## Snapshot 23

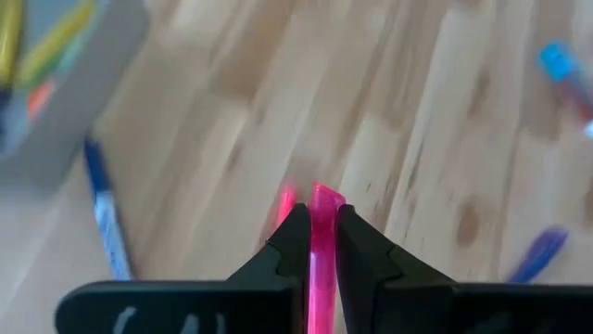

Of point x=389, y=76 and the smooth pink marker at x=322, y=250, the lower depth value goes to the smooth pink marker at x=322, y=250.
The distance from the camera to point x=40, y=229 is 20.3 centimetres.
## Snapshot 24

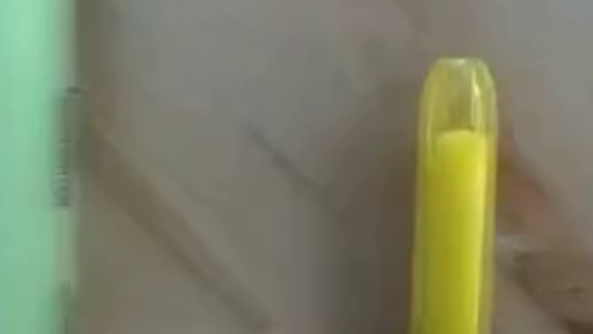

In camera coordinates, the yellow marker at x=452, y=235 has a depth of 8.7 centimetres.
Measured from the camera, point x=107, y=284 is 11.0 centimetres away.
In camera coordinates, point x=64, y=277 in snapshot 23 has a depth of 19.8 centimetres.
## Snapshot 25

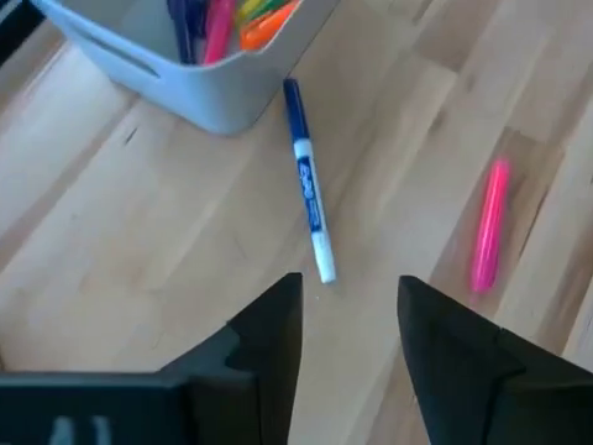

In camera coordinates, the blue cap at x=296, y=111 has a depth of 25.9 centimetres.
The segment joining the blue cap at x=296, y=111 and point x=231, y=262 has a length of 10.4 centimetres.
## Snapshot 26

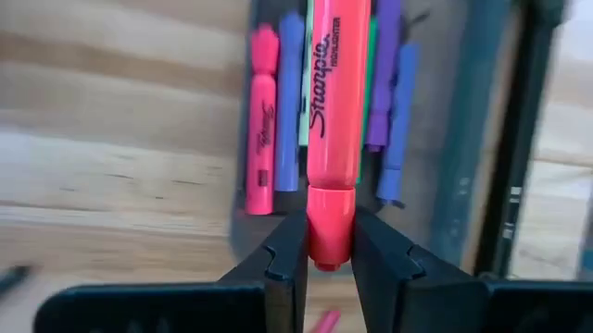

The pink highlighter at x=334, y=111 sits 8.7 centimetres from the camera.
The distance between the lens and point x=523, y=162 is 27.0 centimetres.
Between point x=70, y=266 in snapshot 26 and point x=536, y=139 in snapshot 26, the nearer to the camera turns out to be point x=70, y=266 in snapshot 26.
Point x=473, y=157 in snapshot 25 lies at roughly 25.6 centimetres from the camera.
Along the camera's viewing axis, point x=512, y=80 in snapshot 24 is 10.2 centimetres out.
